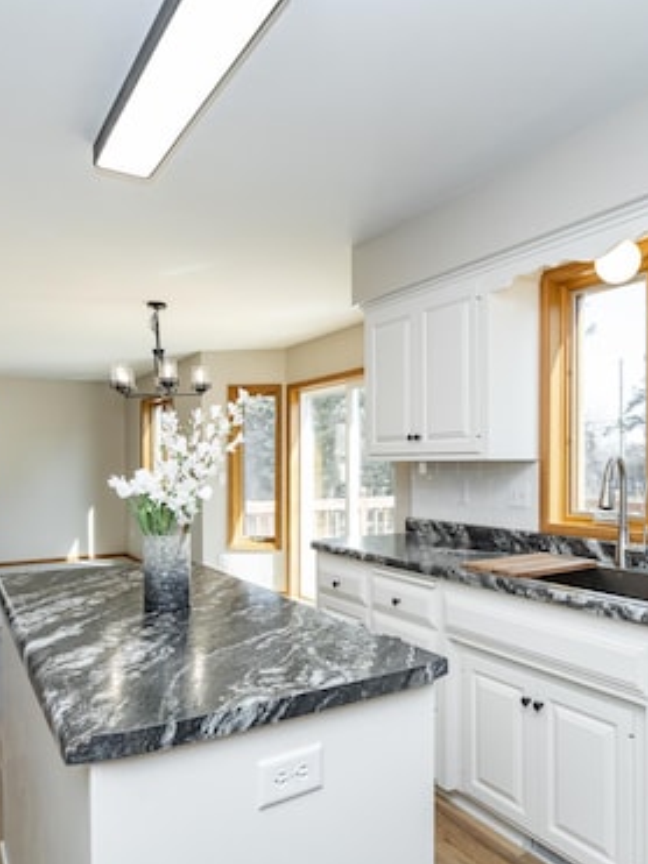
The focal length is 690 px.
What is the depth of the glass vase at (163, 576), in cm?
172.7
